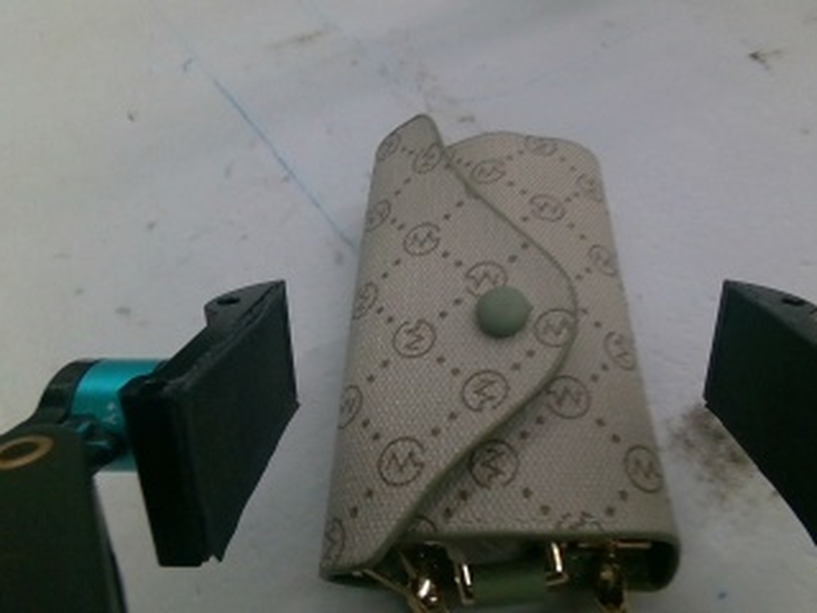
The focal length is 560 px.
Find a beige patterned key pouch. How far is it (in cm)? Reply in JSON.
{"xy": [499, 504], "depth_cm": 9.1}
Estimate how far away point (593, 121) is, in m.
0.188
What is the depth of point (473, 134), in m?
0.186
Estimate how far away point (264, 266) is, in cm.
15.5
